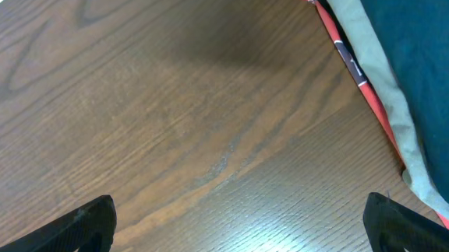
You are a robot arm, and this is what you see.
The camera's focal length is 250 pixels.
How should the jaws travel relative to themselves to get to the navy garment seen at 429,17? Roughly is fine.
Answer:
right: 145 mm, up: 65 mm, forward: 135 mm
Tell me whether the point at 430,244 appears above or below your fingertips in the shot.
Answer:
below
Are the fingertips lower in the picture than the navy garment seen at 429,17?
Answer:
yes
